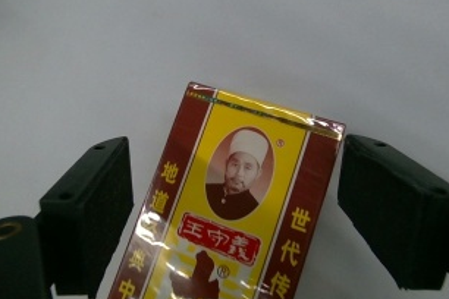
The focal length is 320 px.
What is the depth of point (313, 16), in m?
0.14
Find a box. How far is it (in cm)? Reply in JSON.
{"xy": [214, 254], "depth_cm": 10.7}
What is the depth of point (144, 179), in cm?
14.3
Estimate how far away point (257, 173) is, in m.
0.11
